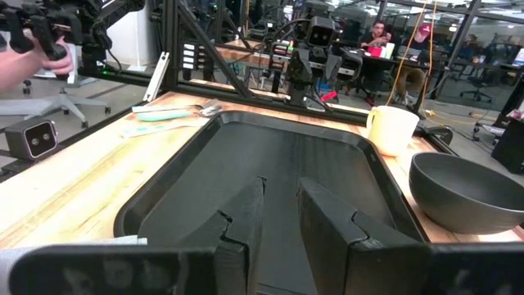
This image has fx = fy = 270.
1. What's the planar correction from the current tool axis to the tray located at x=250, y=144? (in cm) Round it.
The gripper should go 3 centimeters to the left and 13 centimeters down.
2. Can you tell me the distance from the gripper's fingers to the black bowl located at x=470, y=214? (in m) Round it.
Approximately 0.34 meters.
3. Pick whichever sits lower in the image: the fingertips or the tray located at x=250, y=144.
In the image, the fingertips appear lower than the tray located at x=250, y=144.
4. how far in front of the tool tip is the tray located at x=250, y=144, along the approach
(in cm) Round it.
40 centimeters in the pointing direction.
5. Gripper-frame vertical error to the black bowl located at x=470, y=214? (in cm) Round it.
Move 14 centimeters down.
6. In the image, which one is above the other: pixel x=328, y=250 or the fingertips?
The fingertips appear above pixel x=328, y=250 in the image.
